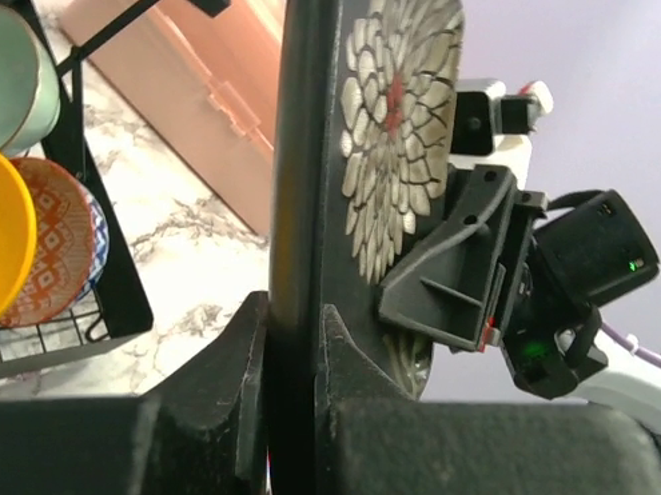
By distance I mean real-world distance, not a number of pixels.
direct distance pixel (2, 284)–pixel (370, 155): 9.2 in.
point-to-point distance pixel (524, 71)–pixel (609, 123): 5.8 in.
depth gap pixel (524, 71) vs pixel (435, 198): 21.3 in.
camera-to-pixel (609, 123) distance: 30.8 in.
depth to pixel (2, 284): 11.6 in.
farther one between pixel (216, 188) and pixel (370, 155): Pixel (216, 188).
